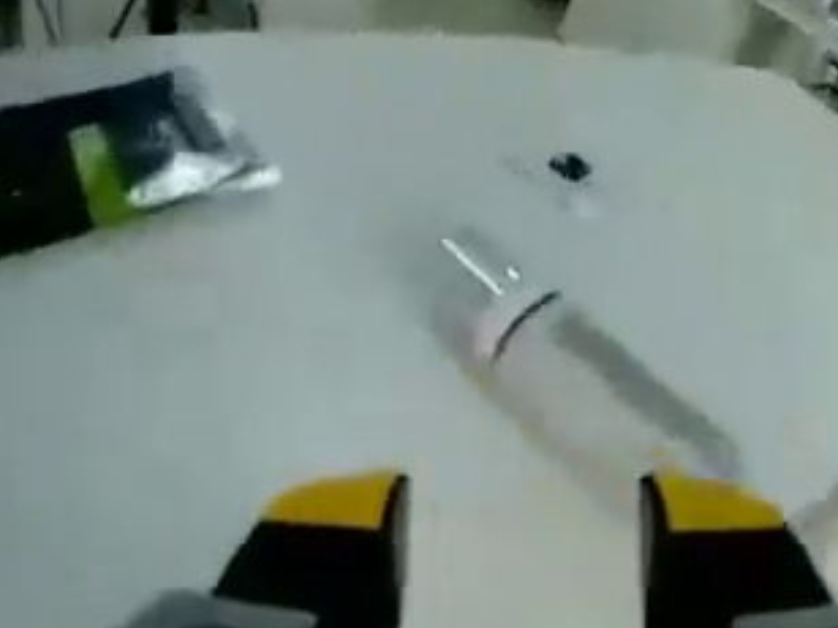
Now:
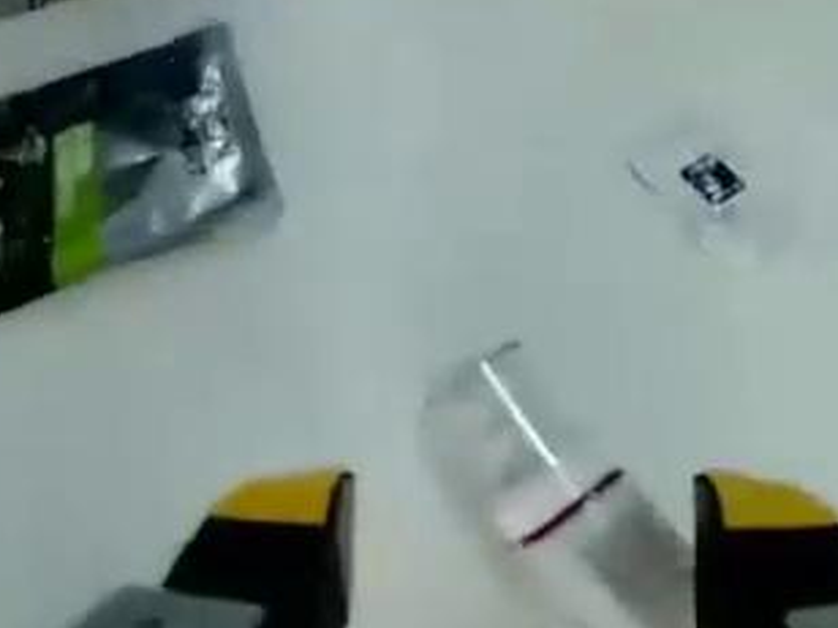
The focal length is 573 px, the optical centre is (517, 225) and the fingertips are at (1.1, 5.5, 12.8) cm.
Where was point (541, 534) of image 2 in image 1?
[503, 350]
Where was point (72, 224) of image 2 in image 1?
[97, 187]
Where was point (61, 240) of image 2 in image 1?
[91, 195]
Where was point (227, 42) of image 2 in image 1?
[197, 77]
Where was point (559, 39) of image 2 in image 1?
[451, 88]
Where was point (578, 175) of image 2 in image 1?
[480, 166]
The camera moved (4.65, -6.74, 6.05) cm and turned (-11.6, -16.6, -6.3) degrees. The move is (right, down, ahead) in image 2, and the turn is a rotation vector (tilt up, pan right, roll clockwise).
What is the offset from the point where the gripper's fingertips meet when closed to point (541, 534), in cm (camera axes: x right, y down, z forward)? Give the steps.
Same point in image 1: (503, 350)
Lens distortion: too large to triangulate
Estimated depth ≈ 13.0 cm
Right of the camera ≈ 0.6 cm
Down from the camera ≈ 7.9 cm
From the fingertips = (right, down, depth) − fingertips = (0.6, 7.9, 13.0) − (1.1, 5.5, 12.8) = (-0.5, 2.4, 0.2) cm
If I closed now, would that point be between the fingertips? no
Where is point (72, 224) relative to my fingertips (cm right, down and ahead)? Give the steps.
Same point in image 1: (97, 187)
Lens distortion: too large to triangulate
Estimated depth ≈ 14.5 cm
Right of the camera ≈ -14.6 cm
Down from the camera ≈ 0.0 cm
From the fingertips = (right, down, depth) − fingertips = (-14.6, 0.0, 14.5) − (1.1, 5.5, 12.8) = (-15.7, -5.5, 1.7) cm
If I closed now, would that point be between the fingertips? no
